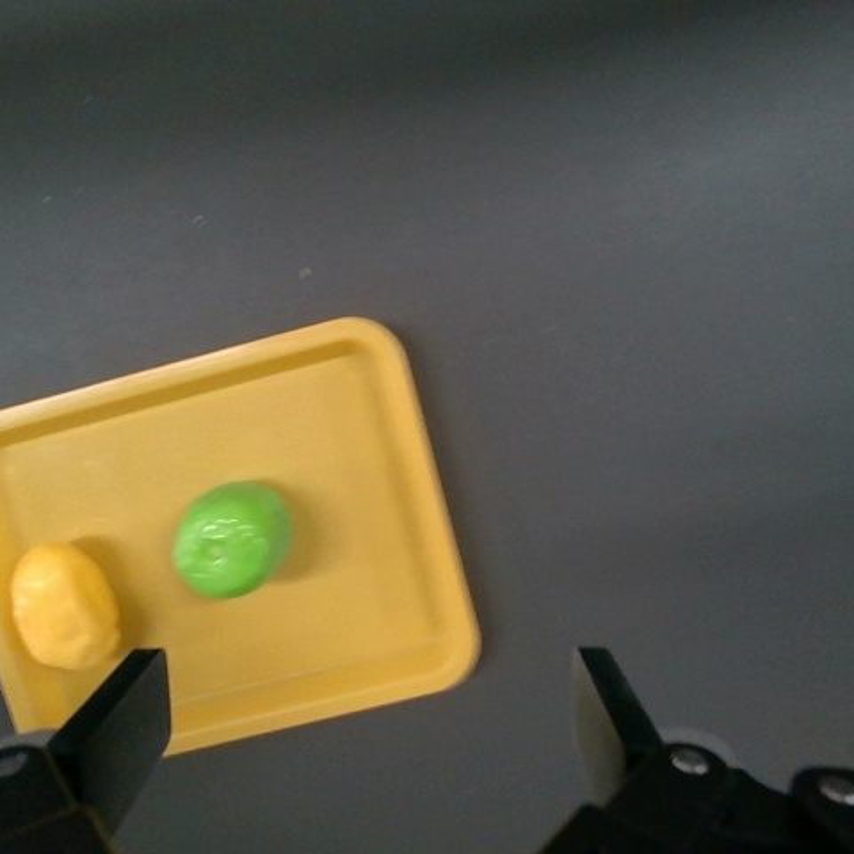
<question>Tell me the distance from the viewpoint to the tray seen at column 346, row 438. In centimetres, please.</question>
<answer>Approximately 47.4 cm.</answer>
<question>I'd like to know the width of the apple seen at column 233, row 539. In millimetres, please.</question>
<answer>Approximately 80 mm.</answer>
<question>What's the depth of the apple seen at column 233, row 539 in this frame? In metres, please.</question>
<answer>Approximately 0.415 m.</answer>
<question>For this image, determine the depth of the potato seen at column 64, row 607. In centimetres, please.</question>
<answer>Approximately 43.2 cm.</answer>
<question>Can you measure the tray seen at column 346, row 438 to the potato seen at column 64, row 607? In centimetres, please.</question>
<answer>Approximately 20.9 cm.</answer>
